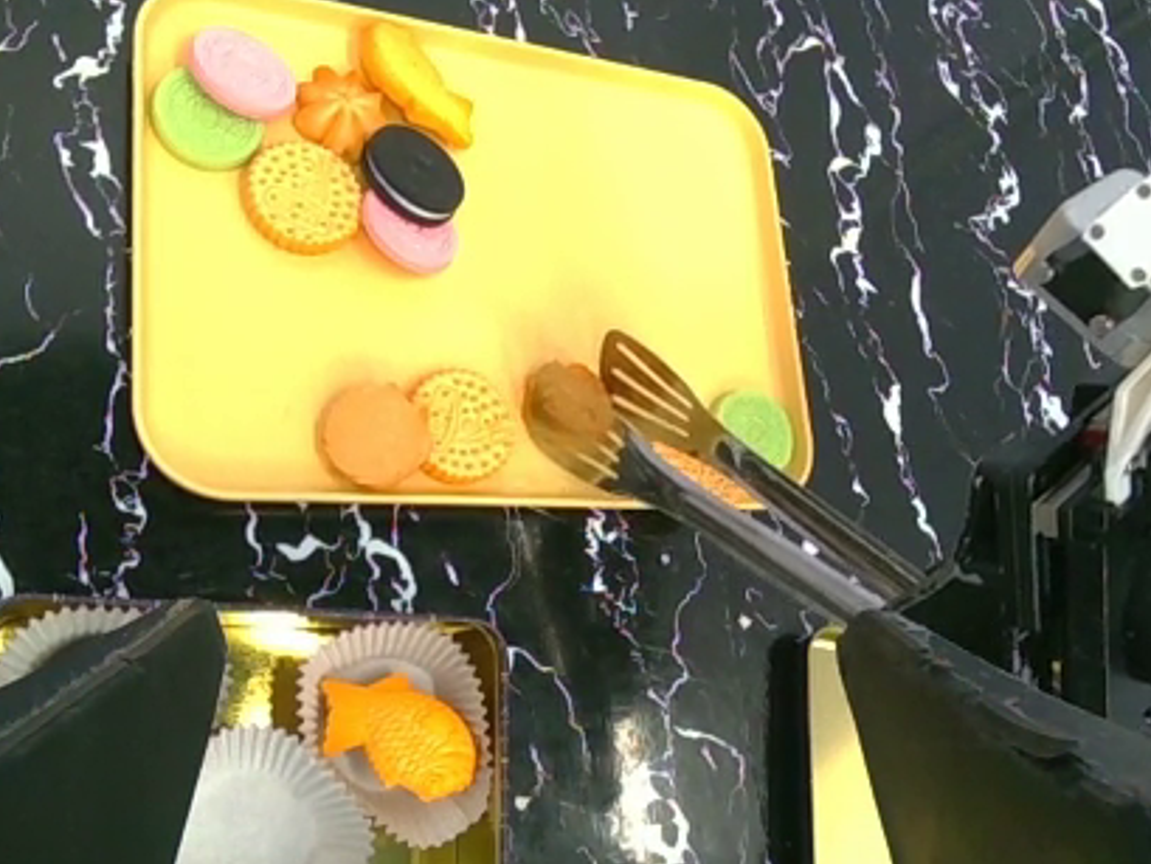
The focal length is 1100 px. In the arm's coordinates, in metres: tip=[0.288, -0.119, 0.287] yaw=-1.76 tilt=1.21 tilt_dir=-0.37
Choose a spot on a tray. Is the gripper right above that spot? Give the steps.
Tray: pixel (620, 206)
Spot straight below the gripper: (202, 756)
Gap right in the picture: about 0.167 m
Gap up in the picture: about 0.262 m
Picture right, in the arm's axes = (cos(yaw), sin(yaw)) = (cos(-1.76), sin(-1.76)) = (-0.188, -0.982)
Picture up, in the arm's axes = (-sin(yaw), cos(yaw)) = (0.982, -0.188)
Move = gap right * picture right + gap up * picture up = 0.167 * (-0.188, -0.982) + 0.262 * (0.982, -0.188) = (0.226, -0.213) m
New position = tip + move = (0.288, -0.119) + (0.226, -0.213) = (0.514, -0.332) m
Length of the move = sqrt(0.226^2 + (-0.213)^2) = 0.311 m
Lined up (within 0.02 m)? 0.311 >= 0.02, so no
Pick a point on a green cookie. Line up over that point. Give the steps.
Green cookie: pixel (209, 136)
Spot straight below the gripper: (202, 756)
Gap right in the picture: about -0.023 m
Gap up in the picture: about 0.238 m
Picture right, in the arm's axes = (cos(yaw), sin(yaw)) = (cos(-1.76), sin(-1.76)) = (-0.188, -0.982)
Picture up, in the arm's axes = (-sin(yaw), cos(yaw)) = (0.982, -0.188)
Move = gap right * picture right + gap up * picture up = -0.023 * (-0.188, -0.982) + 0.238 * (0.982, -0.188) = (0.238, -0.022) m
New position = tip + move = (0.288, -0.119) + (0.238, -0.022) = (0.526, -0.141) m
Length of the move = sqrt(0.238^2 + (-0.022)^2) = 0.239 m
Lined up to begin with (within 0.02 m)? 0.239 >= 0.02, so no
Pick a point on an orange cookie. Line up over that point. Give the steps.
Orange cookie: pixel (465, 409)
Spot straight below the gripper: (202, 756)
Gap right in the picture: about 0.088 m
Gap up in the picture: about 0.141 m
Picture right, in the arm's axes = (cos(yaw), sin(yaw)) = (cos(-1.76), sin(-1.76)) = (-0.188, -0.982)
Picture up, in the arm's axes = (-sin(yaw), cos(yaw)) = (0.982, -0.188)
Move = gap right * picture right + gap up * picture up = 0.088 * (-0.188, -0.982) + 0.141 * (0.982, -0.188) = (0.122, -0.113) m
New position = tip + move = (0.288, -0.119) + (0.122, -0.113) = (0.410, -0.232) m
Length of the move = sqrt(0.122^2 + (-0.113)^2) = 0.166 m
Lined up to begin with (within 0.02 m)? 0.166 >= 0.02, so no
